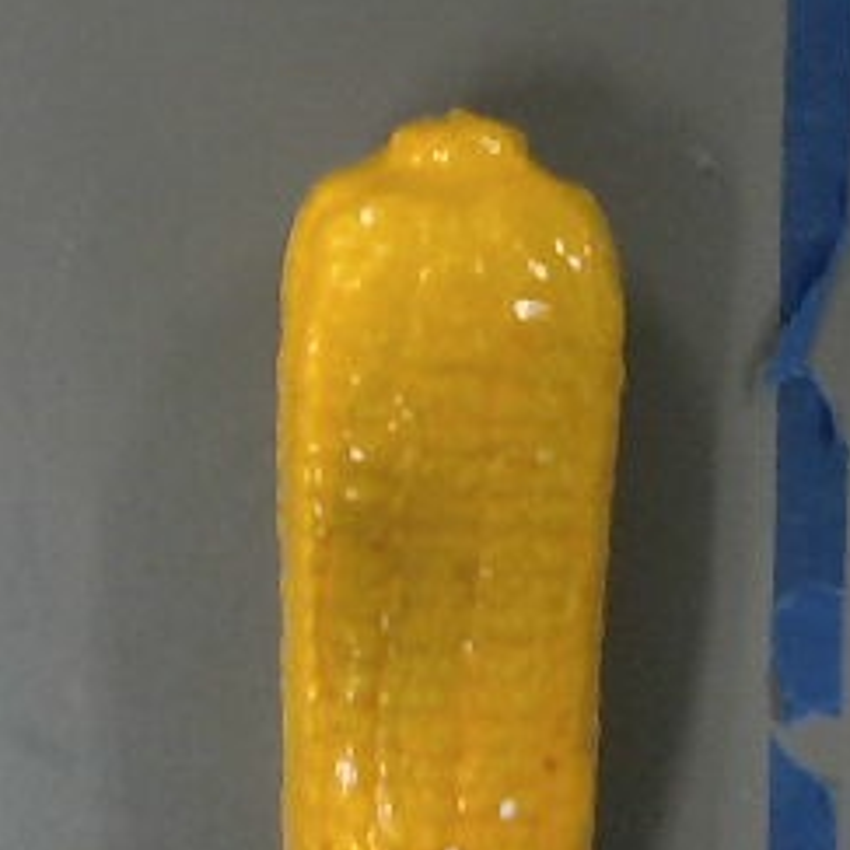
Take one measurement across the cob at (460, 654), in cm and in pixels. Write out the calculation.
Physical span: about 3.7 cm
Edges: (281, 654), (599, 654)
Span in pixels = 599 - 281 = 318 px
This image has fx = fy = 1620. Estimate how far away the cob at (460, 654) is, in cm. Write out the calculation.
Distance from the camera = focal length * physical span / span in pixels = 1620 * 3.7 / 318 = 18.8 cm
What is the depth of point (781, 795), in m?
0.224
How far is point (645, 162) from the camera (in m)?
0.214
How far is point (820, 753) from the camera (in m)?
0.223
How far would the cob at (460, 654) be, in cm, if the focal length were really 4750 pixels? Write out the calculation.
Distance from the camera = focal length * physical span / span in pixels = 4750 * 3.7 / 318 = 55.3 cm
